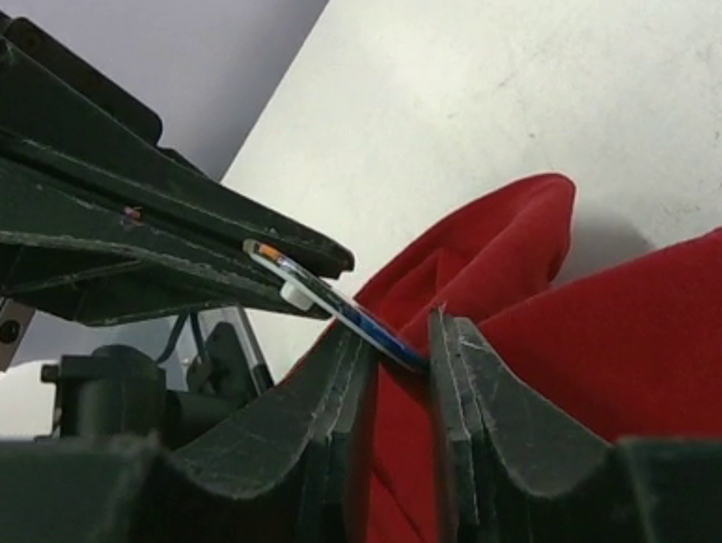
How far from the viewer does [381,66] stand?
55.2 cm

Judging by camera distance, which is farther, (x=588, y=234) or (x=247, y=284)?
(x=588, y=234)

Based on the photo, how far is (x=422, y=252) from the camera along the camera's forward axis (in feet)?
1.495

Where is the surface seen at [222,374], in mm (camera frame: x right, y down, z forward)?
(-110, 82, 611)

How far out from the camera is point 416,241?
0.458 meters

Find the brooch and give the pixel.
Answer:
(344, 306)

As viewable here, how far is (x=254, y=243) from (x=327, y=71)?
49.0 centimetres

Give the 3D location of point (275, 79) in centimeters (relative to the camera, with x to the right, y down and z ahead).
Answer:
(-8.5, -19.3, 72.8)

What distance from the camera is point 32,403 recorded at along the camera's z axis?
1.536 ft

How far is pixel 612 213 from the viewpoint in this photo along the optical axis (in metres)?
0.368

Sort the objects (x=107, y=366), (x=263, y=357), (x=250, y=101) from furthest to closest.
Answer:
(x=250, y=101), (x=263, y=357), (x=107, y=366)

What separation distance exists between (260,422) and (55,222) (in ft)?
0.240

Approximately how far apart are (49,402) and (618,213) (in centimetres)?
35.7

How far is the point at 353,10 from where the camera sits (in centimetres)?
60.0

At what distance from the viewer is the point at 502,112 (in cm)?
44.2

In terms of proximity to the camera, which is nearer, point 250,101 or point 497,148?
point 497,148

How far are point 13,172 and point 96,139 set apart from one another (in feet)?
0.053

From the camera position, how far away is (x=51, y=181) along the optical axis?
146mm
